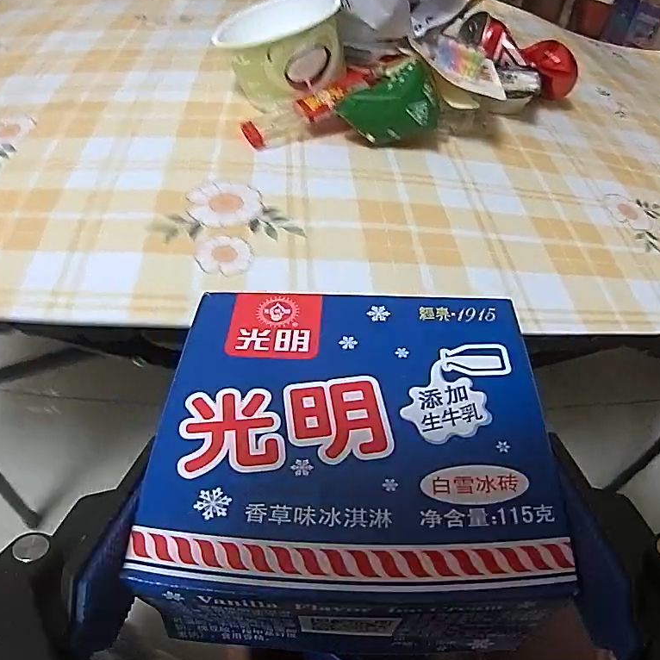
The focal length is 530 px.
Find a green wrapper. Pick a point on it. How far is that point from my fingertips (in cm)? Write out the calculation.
Where the fingertips would meet: pixel (349, 436), depth: about 13.1 cm
Green wrapper: pixel (389, 109), depth: about 30.0 cm
Forward = object depth - fingertip depth = 30.0 - 13.1 = 16.9 cm
Right of the fingertips: about 2.3 cm
Down from the fingertips: about -14.6 cm
Total distance = sqrt(forward^2 + right^2 + down^2) = sqrt(16.9^2 + 2.3^2 + (-14.6)^2) = 22.5 cm
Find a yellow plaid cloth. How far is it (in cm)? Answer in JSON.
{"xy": [96, 183], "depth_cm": 26.0}
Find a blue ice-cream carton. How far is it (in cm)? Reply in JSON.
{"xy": [345, 458], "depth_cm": 10.1}
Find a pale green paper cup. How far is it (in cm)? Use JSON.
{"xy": [285, 49], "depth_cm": 28.8}
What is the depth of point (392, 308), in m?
0.138
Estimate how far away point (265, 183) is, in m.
0.279
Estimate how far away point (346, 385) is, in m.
0.117
